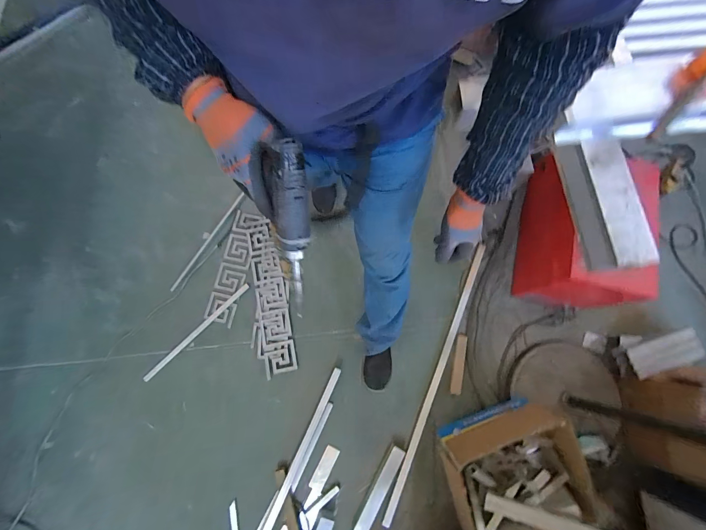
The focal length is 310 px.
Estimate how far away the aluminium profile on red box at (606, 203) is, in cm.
78.7
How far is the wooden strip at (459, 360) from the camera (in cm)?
114.5
